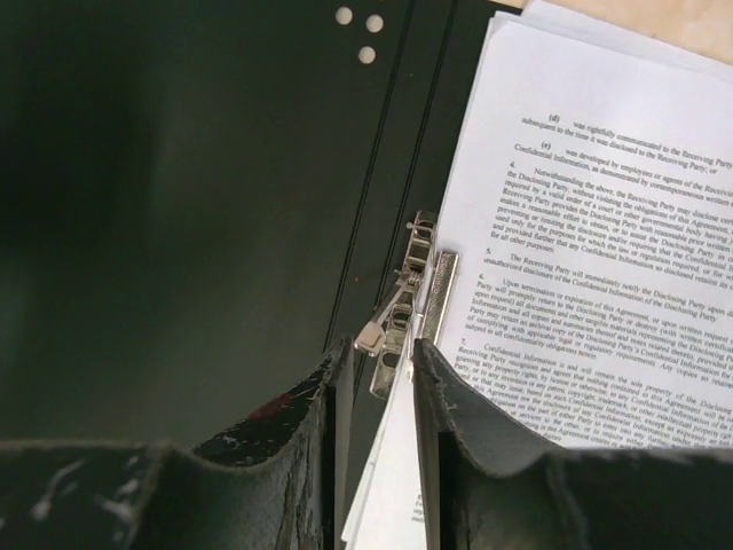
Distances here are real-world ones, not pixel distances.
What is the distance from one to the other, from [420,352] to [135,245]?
187 mm

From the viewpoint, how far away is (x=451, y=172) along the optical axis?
0.244 meters

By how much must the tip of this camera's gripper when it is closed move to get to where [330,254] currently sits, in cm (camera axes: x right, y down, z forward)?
(-2.3, -3.2, 10.6)

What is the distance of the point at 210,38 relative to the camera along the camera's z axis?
24.5 cm

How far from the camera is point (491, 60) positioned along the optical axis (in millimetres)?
235

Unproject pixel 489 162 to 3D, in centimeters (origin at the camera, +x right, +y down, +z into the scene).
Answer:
(6.1, -5.6, 24.1)

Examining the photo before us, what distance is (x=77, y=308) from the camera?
0.270m

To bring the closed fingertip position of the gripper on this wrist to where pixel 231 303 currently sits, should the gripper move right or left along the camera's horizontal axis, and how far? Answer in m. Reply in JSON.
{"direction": "left", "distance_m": 0.075}

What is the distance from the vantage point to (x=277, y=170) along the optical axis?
0.251 meters

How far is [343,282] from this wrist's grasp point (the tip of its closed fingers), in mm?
110

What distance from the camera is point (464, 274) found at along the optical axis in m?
0.249

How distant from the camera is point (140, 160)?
0.256 meters

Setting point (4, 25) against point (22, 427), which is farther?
point (22, 427)

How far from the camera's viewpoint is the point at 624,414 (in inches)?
9.97

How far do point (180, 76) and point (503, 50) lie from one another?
158 mm

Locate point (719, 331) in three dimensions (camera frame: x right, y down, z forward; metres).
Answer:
(0.183, 0.029, 0.243)

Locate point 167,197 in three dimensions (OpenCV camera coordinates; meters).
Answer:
(-0.101, -0.039, 0.257)

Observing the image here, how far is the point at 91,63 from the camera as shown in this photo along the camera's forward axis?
0.251 m

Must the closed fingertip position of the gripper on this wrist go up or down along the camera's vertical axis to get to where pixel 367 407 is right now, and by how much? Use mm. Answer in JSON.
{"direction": "down", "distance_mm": 49}

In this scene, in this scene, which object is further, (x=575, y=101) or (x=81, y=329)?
(x=81, y=329)

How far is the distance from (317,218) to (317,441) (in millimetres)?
178

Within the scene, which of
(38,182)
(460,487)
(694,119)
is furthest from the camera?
(38,182)

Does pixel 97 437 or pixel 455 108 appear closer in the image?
pixel 455 108

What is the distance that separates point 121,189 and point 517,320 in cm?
21.3

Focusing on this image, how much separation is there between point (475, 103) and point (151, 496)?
237 mm

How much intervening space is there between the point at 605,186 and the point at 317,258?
0.149 meters

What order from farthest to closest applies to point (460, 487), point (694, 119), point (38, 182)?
1. point (38, 182)
2. point (694, 119)
3. point (460, 487)
